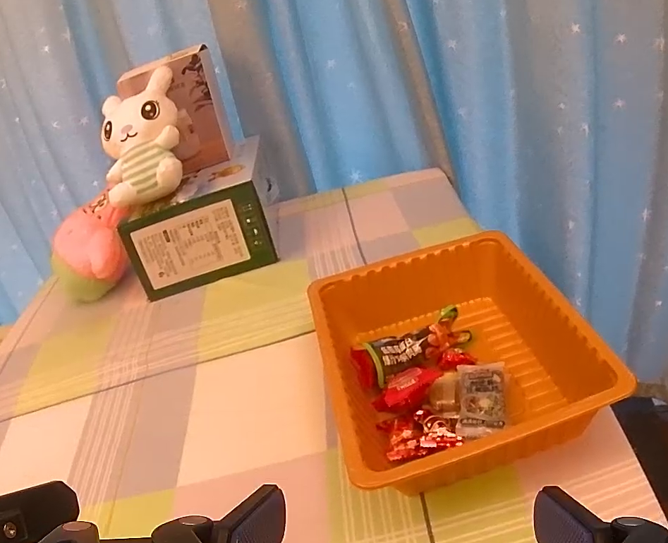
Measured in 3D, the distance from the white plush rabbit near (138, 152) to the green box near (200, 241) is 15.8 cm.
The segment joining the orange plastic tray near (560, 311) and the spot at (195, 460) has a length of 36.2 cm.
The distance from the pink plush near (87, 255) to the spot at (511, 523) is 70.4 cm.
